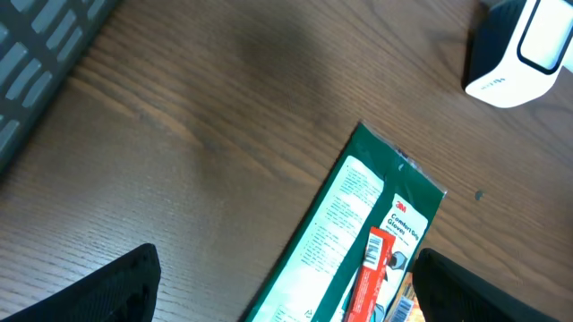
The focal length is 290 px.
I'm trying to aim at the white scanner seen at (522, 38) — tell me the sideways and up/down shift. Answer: 26.9 centimeters to the right and 5.4 centimeters up
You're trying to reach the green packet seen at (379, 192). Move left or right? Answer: right
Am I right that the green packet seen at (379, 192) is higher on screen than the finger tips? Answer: yep
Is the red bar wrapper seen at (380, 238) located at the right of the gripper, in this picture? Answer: yep
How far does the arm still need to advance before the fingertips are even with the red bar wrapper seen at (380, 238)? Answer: about 16.6 centimeters
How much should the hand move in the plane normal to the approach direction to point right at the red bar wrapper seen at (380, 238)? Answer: 9.7 centimeters to the right and 13.3 centimeters down
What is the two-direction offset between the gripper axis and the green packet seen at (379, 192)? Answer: 9.7 centimeters to the right and 9.4 centimeters down
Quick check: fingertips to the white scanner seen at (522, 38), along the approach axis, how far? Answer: about 29.0 centimeters
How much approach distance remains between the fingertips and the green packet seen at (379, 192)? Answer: about 19.4 centimeters
